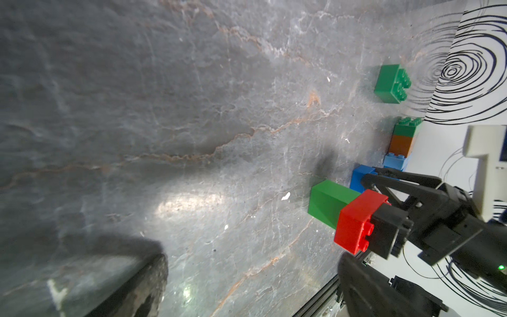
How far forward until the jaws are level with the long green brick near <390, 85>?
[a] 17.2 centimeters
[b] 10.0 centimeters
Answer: [a] 17.2 centimeters
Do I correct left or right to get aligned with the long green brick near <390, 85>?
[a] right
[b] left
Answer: [a] right
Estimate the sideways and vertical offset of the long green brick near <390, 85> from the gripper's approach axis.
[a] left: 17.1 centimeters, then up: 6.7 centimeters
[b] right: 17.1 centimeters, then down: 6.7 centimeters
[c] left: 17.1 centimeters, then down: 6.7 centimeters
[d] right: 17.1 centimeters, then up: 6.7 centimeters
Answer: [d] right: 17.1 centimeters, then up: 6.7 centimeters
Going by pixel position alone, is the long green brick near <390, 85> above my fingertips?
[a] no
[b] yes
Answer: [b] yes
